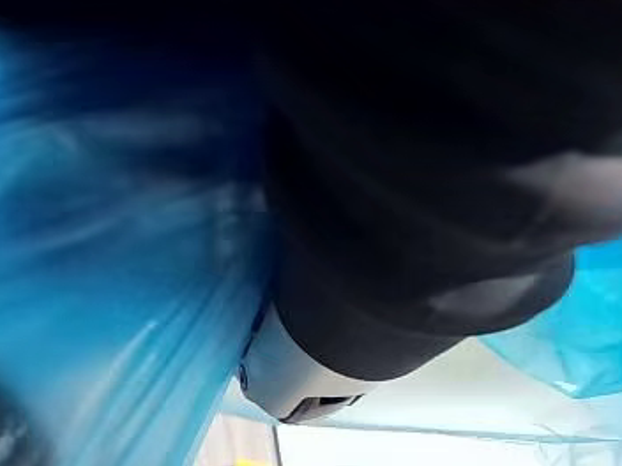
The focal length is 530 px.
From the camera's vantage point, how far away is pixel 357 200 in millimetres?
81

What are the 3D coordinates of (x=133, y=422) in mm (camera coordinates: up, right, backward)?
(-38, -36, -102)

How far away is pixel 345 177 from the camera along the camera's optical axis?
0.261 feet

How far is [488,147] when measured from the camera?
2.62 inches

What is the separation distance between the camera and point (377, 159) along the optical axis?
73 millimetres

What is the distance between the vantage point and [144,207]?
0.338ft

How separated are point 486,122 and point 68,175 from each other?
7.3cm

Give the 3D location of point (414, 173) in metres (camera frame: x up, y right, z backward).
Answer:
(0.007, 0.013, -0.071)

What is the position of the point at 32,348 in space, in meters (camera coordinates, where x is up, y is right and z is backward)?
(-0.022, -0.053, -0.097)

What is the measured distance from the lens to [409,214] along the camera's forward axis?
0.075 m

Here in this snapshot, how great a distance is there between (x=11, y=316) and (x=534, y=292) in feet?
0.306

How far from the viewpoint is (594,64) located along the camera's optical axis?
0.058 meters

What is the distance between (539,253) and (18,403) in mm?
93

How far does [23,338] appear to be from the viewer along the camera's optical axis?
0.097m

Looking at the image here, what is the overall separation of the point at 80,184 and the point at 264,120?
0.036m

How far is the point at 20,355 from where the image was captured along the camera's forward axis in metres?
0.096
